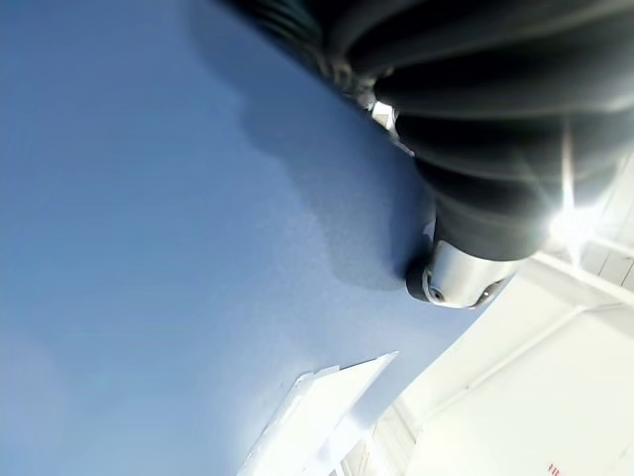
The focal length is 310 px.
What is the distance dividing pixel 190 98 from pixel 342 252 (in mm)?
60

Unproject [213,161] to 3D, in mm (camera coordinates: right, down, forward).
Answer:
(-24, -20, 67)

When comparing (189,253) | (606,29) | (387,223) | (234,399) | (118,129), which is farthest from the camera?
(234,399)

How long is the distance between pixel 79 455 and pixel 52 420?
2.6 centimetres

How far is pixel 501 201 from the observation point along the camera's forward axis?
2.48 inches

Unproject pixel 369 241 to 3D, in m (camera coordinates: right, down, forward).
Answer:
(0.015, -0.005, 0.102)

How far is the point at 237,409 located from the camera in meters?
0.132

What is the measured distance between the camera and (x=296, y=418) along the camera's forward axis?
160 millimetres

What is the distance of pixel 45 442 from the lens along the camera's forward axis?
92 millimetres

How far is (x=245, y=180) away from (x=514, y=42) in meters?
0.055

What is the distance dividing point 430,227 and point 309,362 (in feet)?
0.246

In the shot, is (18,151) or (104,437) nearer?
(18,151)

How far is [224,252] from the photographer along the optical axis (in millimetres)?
83

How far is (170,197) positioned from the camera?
6.8 cm

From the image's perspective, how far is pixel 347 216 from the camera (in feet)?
0.300

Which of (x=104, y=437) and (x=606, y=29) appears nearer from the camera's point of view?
(x=606, y=29)

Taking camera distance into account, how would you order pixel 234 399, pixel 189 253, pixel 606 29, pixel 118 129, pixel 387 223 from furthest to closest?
pixel 234 399, pixel 387 223, pixel 189 253, pixel 118 129, pixel 606 29

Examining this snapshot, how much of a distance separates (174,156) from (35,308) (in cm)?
4.6

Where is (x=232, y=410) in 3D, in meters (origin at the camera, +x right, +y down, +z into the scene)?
(-0.039, 0.065, 0.131)

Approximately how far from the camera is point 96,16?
0.045 meters

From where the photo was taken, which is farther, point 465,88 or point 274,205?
point 274,205

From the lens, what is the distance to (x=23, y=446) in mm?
88

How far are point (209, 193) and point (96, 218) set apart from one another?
2.3 centimetres
